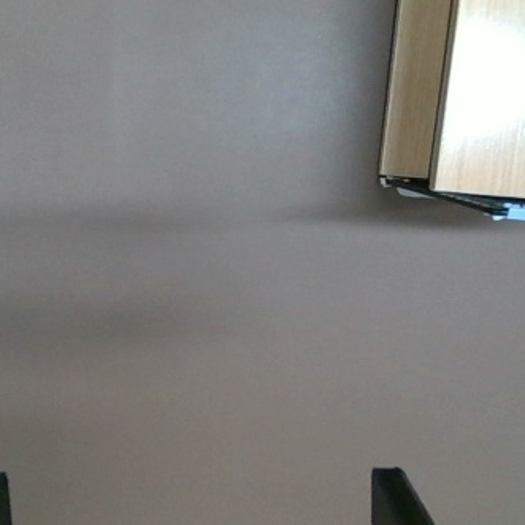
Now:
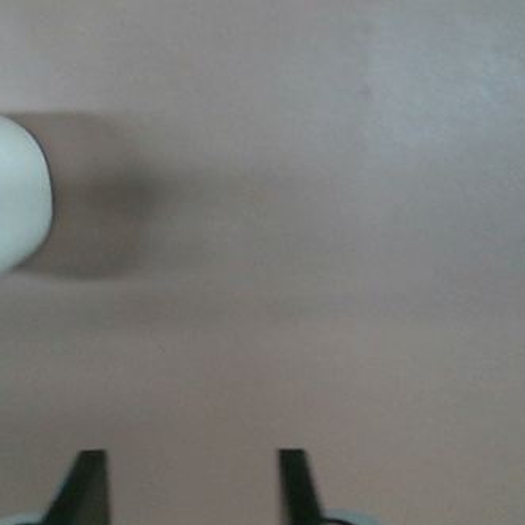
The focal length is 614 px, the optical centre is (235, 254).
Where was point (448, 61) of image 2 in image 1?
[179, 6]
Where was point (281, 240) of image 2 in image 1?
[42, 154]
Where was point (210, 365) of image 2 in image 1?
out of view
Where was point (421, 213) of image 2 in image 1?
[160, 134]
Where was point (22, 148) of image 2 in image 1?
out of view
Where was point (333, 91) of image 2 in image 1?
[85, 25]
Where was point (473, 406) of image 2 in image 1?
[209, 305]
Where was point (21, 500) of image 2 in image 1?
out of view
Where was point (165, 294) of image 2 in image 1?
out of view
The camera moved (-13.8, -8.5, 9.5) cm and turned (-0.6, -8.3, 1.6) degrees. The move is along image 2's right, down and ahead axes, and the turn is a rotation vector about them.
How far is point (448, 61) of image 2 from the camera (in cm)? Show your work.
Match in image 1: (179, 6)
Lens distortion: small
Corrected for the turn = (179, 6) rotated by (0.6, 8.3, -1.6) degrees = (261, 0)
Shift in x = 261 − 448 = -187 px
Pixels from centre = 261 − 235 = 26 px
Depth = (focal length × move right − pixels from centre × move ahead) / shift = (614 × (-13.8) − 26 × 9.5) / (-187) = (-8473.2 − 247) / (-187) = -8720.2 / (-187) = 46.6 cm
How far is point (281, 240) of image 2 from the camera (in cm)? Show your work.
Match in image 1: (42, 154)
Lens distortion: small
Corrected for the turn = (42, 154) rotated by (0.6, 8.3, -1.6) degrees = (133, 155)
Shift in x = 133 − 281 = -148 px
Pixels from centre = 133 − 235 = -102 px
Depth = (focal length × move right − pixels from centre × move ahead) / shift = (614 × (-13.8) − (-102) × 9.5) / (-148) = (-8473.2 − (-969)) / (-148) = -7504.2 / (-148) = 50.7 cm
